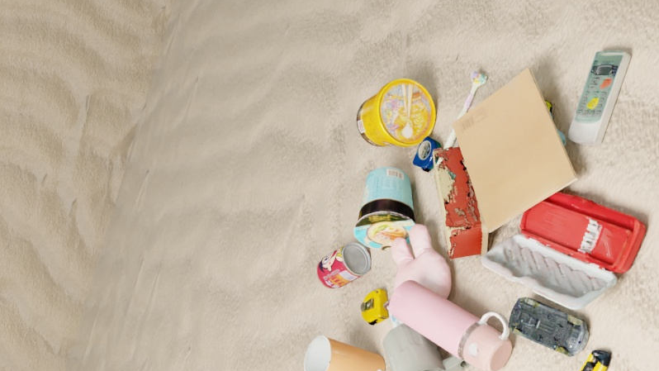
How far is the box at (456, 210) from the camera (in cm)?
117.4
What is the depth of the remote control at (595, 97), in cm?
106.2
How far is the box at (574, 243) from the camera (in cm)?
101.6
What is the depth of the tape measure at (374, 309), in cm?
134.4
